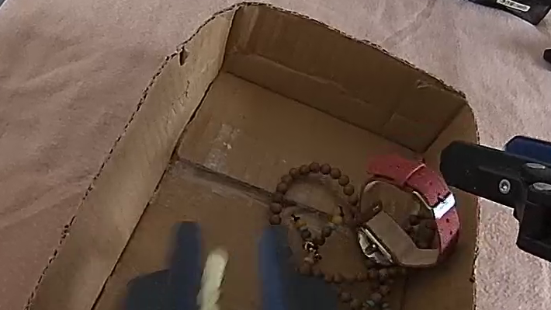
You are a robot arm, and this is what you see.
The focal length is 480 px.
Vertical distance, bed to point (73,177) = 0 centimeters
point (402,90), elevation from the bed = 4 centimeters
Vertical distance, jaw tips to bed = 12 centimeters
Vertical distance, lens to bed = 24 centimeters
